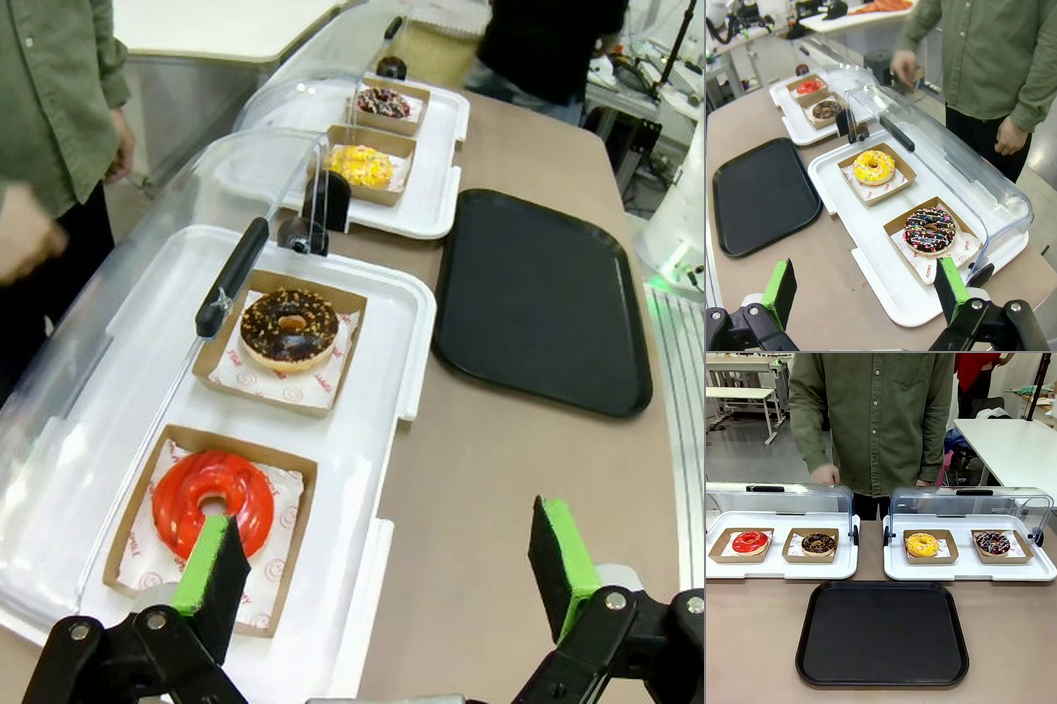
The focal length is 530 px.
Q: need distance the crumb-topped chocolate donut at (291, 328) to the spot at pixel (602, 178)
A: About 68.2cm apart.
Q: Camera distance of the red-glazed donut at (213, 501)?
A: 39.2cm, roughly.
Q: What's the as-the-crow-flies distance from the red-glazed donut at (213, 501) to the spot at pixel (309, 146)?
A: It comes to 29.7cm.
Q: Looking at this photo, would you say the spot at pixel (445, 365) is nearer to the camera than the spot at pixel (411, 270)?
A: Yes.
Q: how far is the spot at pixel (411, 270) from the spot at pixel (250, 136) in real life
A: I'd say 26.0cm.
